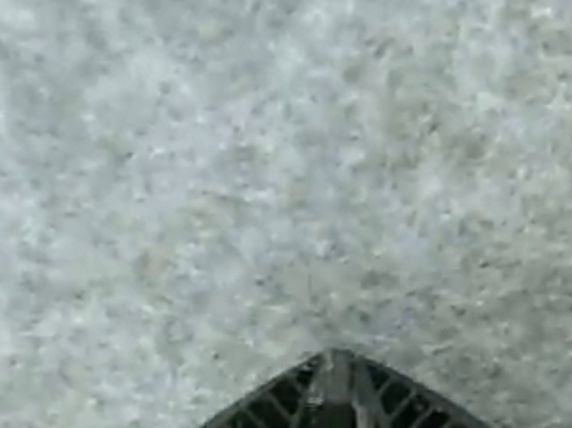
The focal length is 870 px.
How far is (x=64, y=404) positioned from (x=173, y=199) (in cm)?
3.3

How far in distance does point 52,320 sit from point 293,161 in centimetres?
4.0

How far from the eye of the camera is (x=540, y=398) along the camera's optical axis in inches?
4.62

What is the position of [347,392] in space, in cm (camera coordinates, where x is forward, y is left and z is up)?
(11.1, -0.8, -2.3)

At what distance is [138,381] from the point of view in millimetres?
123

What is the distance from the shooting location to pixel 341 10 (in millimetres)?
110

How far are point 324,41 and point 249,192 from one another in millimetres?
22

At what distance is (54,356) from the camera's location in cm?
12.4

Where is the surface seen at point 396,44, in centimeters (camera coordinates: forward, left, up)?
(11.0, -1.4, 2.1)

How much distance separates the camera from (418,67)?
110mm

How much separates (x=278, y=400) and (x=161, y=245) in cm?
2.6

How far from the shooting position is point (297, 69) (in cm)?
11.2

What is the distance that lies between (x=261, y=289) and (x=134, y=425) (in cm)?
2.7

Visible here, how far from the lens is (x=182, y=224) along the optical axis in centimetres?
11.8

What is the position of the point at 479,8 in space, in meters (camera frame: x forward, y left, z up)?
(0.108, -0.024, 0.026)

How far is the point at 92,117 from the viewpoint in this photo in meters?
0.116

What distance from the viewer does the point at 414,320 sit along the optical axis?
11.7 cm
